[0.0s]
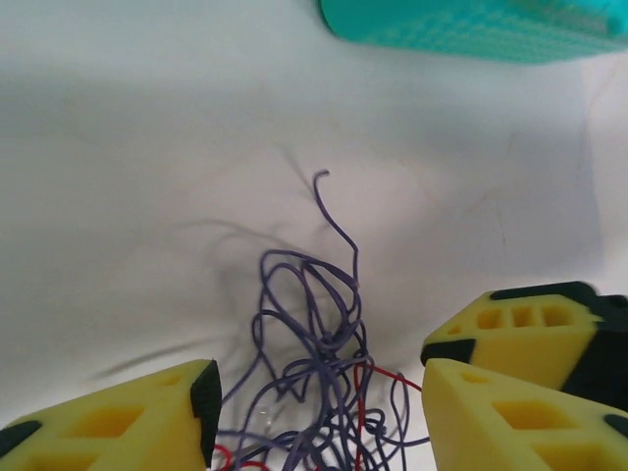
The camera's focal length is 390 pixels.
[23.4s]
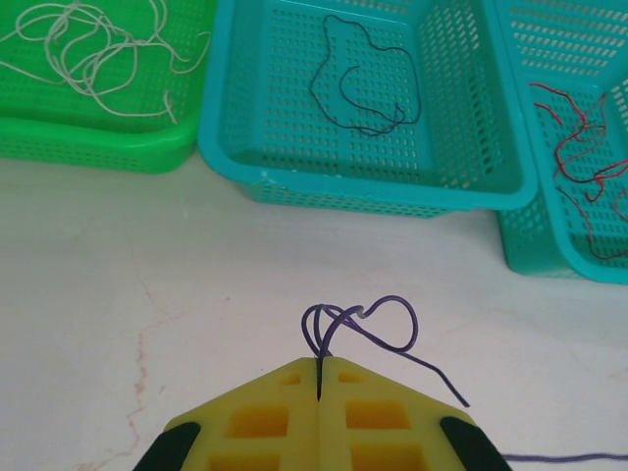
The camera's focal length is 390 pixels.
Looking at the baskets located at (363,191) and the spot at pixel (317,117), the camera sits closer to the baskets located at (363,191).
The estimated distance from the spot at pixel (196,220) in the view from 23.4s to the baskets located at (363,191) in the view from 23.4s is 16.2 centimeters.
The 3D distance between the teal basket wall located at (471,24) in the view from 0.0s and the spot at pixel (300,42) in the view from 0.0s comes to 7.2 centimeters.
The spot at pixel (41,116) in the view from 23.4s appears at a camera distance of 34.8 centimeters.
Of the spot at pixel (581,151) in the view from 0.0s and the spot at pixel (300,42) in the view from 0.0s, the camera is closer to the spot at pixel (300,42) in the view from 0.0s.
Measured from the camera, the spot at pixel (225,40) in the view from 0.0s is 15.2 centimeters away.
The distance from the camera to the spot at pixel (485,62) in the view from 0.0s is 25.4 centimeters.
